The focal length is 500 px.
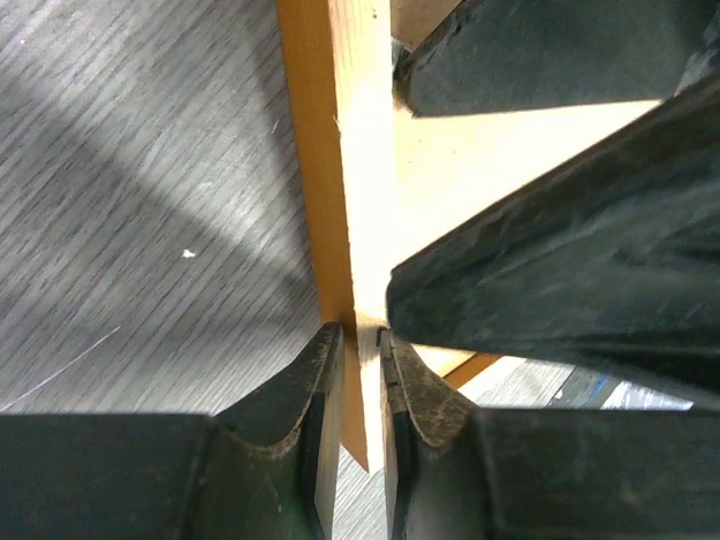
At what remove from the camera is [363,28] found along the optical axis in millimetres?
98

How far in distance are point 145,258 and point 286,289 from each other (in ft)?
0.14

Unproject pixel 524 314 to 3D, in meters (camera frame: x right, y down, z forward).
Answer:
(0.022, 0.006, 0.065)

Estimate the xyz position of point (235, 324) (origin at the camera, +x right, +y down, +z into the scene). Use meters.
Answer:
(-0.034, 0.015, 0.139)

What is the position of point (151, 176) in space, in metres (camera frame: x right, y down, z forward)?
(-0.044, -0.020, 0.106)

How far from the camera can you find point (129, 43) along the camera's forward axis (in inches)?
3.64

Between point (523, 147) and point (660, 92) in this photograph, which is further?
point (523, 147)

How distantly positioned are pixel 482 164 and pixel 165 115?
9.8cm

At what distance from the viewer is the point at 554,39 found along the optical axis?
109 millimetres

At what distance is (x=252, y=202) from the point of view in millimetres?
124

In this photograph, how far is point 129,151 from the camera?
101mm

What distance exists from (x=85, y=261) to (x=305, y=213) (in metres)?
0.06

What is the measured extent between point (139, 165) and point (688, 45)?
0.398 feet

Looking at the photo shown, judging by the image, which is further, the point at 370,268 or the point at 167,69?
the point at 370,268

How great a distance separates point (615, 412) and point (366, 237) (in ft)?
0.31

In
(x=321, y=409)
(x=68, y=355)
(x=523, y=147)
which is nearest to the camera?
(x=321, y=409)

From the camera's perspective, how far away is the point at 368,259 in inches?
5.08

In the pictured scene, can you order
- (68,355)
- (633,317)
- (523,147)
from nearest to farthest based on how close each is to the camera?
1. (633,317)
2. (68,355)
3. (523,147)

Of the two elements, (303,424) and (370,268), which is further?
(370,268)

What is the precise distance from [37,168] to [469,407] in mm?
90

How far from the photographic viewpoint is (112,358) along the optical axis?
0.393 feet

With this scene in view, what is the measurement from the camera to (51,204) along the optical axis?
3.81 inches

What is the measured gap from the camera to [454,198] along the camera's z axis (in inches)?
6.27
